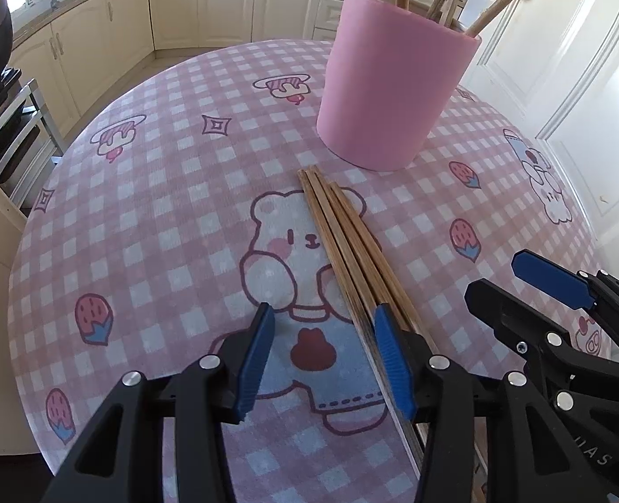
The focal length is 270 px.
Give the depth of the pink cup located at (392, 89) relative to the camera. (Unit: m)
Approx. 0.120 m.
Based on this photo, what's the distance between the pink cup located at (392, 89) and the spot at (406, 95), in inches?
Approx. 0.3 in.
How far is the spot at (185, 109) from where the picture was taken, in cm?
Approx. 18.4 cm.
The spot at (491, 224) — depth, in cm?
Approx. 17.3 cm.
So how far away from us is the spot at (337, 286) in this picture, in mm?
Approx. 137 mm.
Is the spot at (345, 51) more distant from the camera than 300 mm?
Nope.
